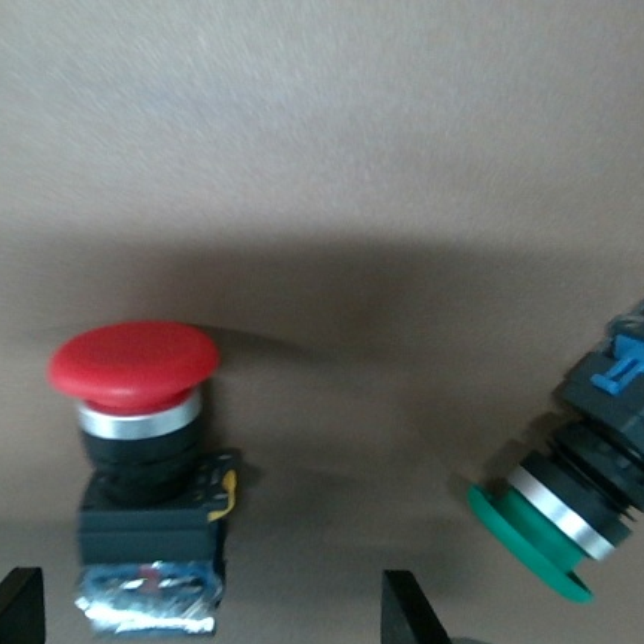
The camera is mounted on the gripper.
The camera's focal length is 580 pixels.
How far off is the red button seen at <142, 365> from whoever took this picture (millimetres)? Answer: 133
